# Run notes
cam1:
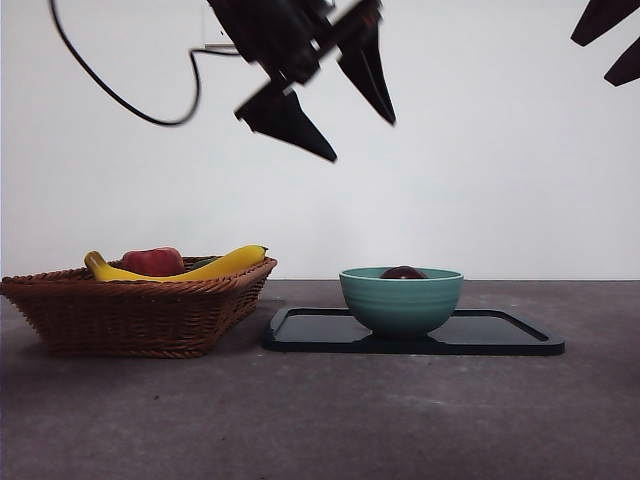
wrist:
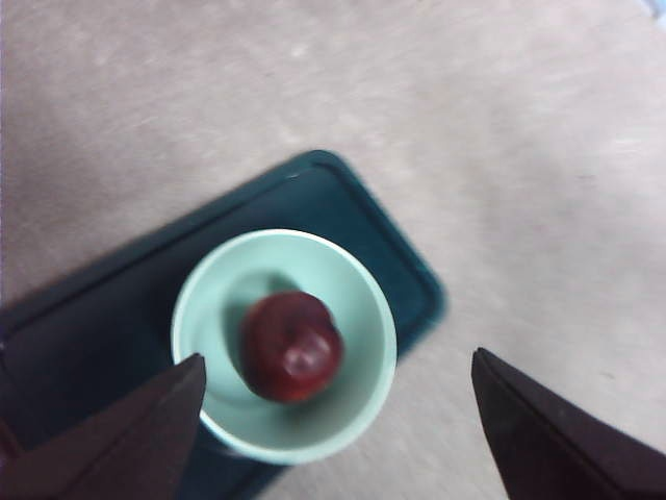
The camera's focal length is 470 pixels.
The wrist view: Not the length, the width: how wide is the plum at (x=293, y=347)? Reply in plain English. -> It's about 2.2 inches across.
